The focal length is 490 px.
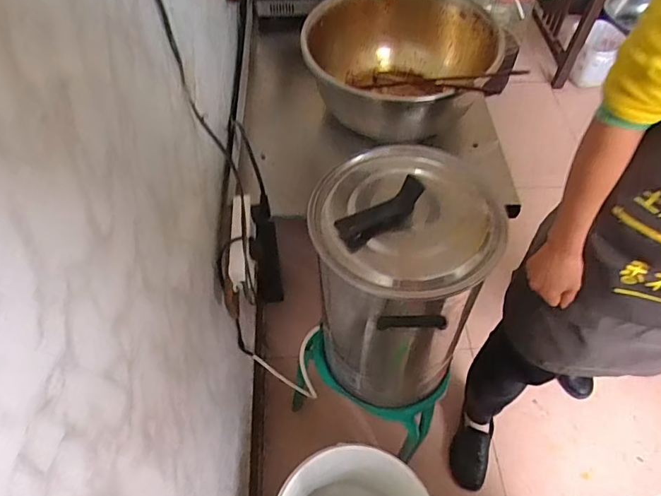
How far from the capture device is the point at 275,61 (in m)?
1.306

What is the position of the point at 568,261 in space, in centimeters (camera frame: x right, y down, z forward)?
(35.0, 2.0, 71.7)

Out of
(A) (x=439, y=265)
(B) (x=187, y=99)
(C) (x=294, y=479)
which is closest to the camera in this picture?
(A) (x=439, y=265)

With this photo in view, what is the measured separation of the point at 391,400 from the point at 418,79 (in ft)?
2.121

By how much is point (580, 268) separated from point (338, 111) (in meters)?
0.540

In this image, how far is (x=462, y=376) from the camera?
1406 mm

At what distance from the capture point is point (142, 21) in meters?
0.516

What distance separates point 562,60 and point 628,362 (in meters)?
1.337

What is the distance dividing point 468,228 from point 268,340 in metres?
0.971

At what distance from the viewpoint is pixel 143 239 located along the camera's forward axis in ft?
1.655

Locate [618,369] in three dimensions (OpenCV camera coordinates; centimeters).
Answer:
(51.6, 21.8, 87.4)

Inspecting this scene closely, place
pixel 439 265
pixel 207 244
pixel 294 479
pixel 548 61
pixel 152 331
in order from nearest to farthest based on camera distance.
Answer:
1. pixel 152 331
2. pixel 439 265
3. pixel 207 244
4. pixel 294 479
5. pixel 548 61

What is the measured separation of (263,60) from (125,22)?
0.872m

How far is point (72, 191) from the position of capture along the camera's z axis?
1.152ft

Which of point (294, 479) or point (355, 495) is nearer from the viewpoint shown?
point (294, 479)

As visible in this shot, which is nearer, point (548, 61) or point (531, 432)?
point (531, 432)

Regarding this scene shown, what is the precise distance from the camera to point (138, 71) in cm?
50.2

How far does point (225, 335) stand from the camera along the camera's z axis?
962 millimetres

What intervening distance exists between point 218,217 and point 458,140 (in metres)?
0.503

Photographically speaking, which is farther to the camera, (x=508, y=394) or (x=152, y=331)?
(x=508, y=394)

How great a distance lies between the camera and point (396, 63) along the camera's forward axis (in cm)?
114.3

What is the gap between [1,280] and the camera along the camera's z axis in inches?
10.36

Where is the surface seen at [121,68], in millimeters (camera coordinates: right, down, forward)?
(-196, -169, 455)
